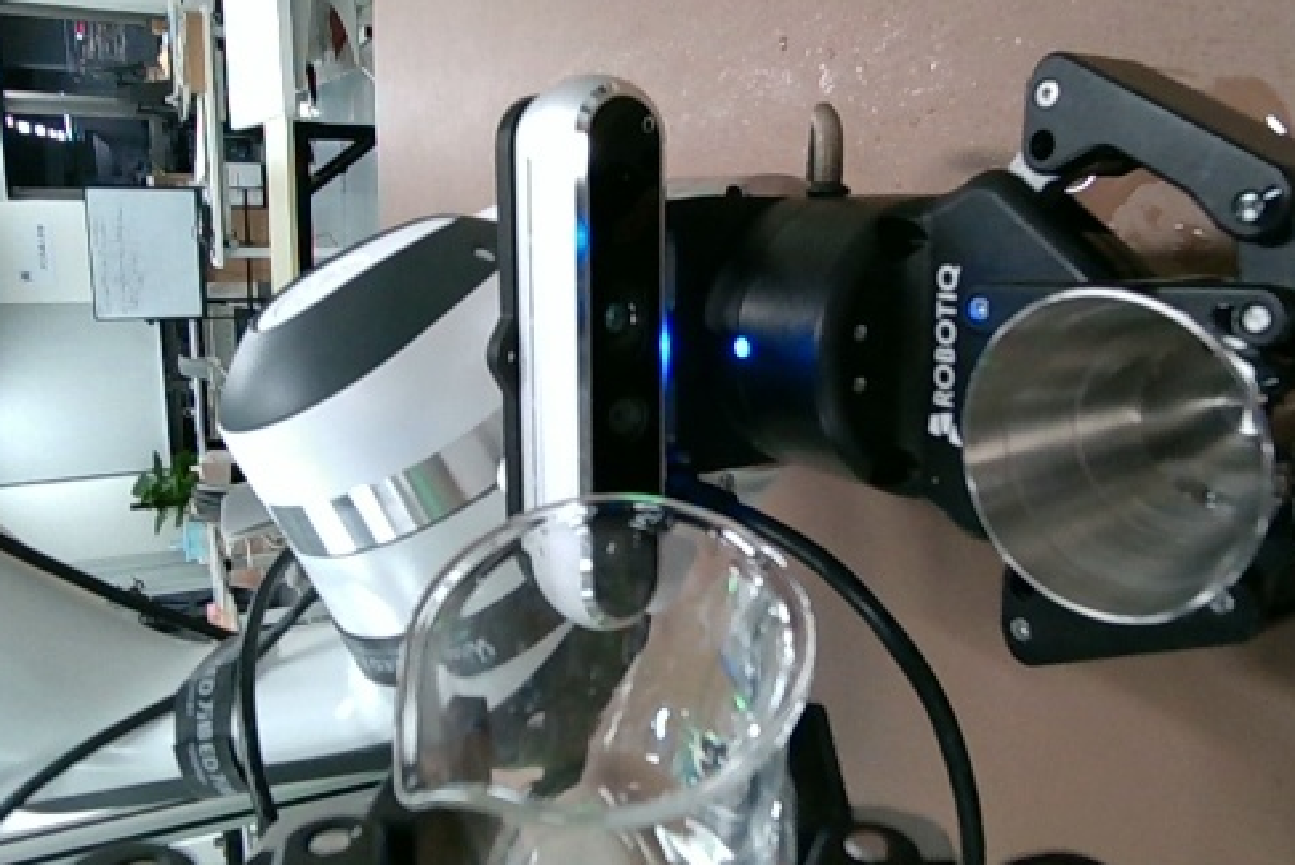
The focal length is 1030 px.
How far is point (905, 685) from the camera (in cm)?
38.5
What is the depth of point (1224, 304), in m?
0.157
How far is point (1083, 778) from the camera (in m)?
0.311
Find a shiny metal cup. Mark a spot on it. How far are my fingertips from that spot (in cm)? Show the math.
Where the fingertips would meet: pixel (633, 757), depth: about 16.4 cm
Shiny metal cup: pixel (1115, 437), depth: about 17.1 cm
Forward = object depth - fingertip depth = 17.1 - 16.4 = 0.7 cm
Right of the fingertips: about 8.0 cm
Down from the fingertips: about -5.1 cm
Total distance = sqrt(forward^2 + right^2 + down^2) = sqrt(0.7^2 + 8.0^2 + (-5.1)^2) = 9.5 cm
